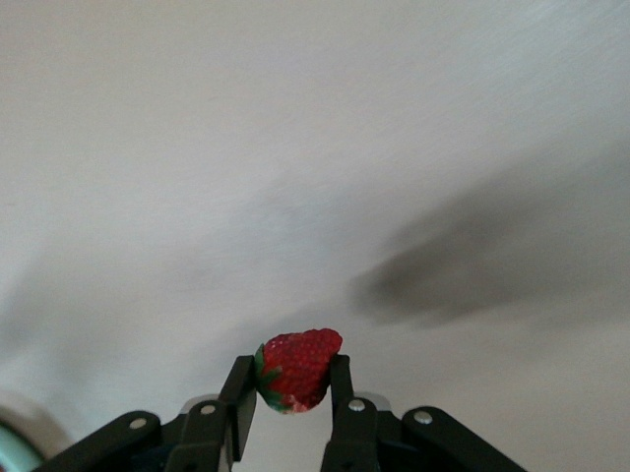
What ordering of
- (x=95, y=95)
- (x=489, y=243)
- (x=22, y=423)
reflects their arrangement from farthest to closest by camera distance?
(x=22, y=423), (x=95, y=95), (x=489, y=243)

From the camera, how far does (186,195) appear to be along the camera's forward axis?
0.728ft

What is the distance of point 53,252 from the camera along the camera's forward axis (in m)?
0.29

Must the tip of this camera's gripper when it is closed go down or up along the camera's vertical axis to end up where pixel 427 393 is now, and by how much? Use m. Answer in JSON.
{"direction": "down", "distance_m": 0.023}

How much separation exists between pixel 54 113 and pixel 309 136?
0.18 m

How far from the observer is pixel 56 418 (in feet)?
1.21

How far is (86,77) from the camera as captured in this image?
8.84 inches

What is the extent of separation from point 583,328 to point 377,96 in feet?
0.44

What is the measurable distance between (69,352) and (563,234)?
36.9 centimetres

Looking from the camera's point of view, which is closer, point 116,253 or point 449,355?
point 449,355

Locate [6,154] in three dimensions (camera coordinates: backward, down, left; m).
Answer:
(-0.274, -0.060, 0.226)

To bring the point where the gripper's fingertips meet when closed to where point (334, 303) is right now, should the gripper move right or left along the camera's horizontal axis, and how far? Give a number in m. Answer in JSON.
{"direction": "right", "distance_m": 0.020}

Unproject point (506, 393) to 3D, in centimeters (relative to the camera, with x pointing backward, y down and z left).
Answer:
(-18.4, 7.6, -9.2)

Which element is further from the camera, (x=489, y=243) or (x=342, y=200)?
(x=342, y=200)

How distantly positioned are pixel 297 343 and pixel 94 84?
195 millimetres

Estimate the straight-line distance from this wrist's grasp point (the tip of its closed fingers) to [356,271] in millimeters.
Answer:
61

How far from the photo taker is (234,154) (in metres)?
0.20

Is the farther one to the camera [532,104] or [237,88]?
[237,88]

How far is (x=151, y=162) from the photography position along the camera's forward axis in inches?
8.87

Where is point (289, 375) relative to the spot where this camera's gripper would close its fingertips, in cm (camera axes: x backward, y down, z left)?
(1.9, -0.7, 0.0)

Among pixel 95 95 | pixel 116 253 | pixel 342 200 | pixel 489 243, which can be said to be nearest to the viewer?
pixel 489 243

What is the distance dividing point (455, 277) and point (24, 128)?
29.3 cm

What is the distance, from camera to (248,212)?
0.21 metres

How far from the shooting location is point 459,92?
0.505ft

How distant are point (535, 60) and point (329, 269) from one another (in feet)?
0.42

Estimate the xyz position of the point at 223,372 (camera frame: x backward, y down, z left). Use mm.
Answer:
(-254, 90, 63)

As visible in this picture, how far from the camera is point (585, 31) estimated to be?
13.3 cm
